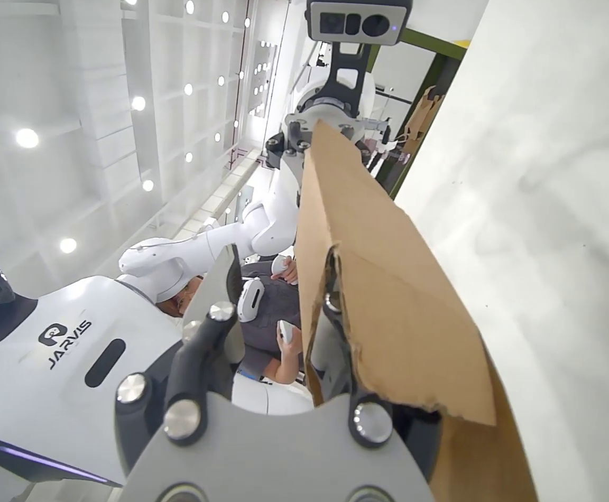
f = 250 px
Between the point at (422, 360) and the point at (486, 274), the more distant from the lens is the point at (486, 274).
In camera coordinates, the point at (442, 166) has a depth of 45.4 centimetres.
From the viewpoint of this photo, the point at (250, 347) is 92.1 centimetres away.
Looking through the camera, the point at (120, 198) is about 448.9 centimetres away.
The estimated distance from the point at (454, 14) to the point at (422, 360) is 276.9 centimetres.
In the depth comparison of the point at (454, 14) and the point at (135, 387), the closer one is the point at (135, 387).
